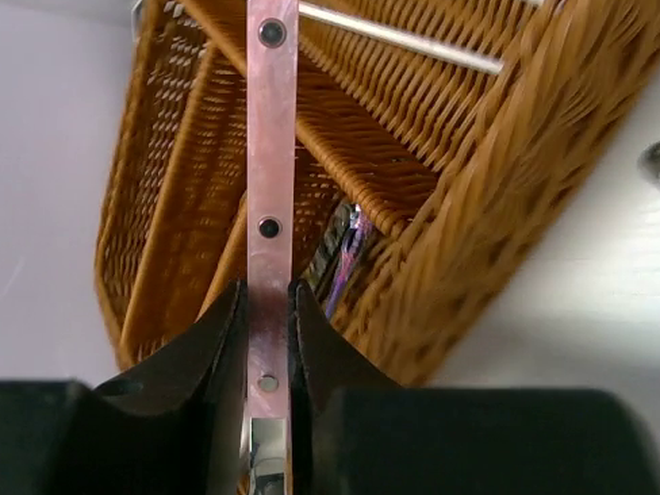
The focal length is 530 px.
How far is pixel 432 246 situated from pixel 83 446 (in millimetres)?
132

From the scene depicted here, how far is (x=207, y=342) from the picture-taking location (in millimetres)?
96

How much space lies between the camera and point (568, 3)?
0.12 m

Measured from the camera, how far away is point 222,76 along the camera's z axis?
0.29 metres

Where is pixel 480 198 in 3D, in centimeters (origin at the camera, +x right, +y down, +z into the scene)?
(4.1, -1.4, 14.9)

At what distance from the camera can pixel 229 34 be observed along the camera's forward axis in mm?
260

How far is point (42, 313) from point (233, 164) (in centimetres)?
30.7

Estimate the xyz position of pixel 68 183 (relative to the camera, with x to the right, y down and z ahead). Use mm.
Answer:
(-273, -67, 531)

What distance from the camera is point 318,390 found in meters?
0.08

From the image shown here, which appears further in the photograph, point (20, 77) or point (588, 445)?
point (20, 77)

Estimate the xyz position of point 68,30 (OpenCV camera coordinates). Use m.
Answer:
(-0.281, -0.233, 0.541)

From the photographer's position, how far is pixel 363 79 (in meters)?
0.25

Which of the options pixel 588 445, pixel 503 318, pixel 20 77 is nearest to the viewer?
pixel 588 445

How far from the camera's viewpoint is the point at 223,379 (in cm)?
8.3

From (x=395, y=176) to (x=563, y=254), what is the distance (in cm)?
6.5

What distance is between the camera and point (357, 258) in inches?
10.06

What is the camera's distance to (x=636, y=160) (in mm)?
171

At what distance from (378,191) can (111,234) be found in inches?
12.76

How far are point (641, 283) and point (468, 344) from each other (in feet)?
0.24

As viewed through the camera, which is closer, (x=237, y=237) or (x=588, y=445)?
(x=588, y=445)

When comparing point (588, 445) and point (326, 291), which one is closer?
point (588, 445)

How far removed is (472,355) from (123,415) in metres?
0.20

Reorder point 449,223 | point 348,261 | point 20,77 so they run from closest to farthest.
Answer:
point 449,223 < point 348,261 < point 20,77
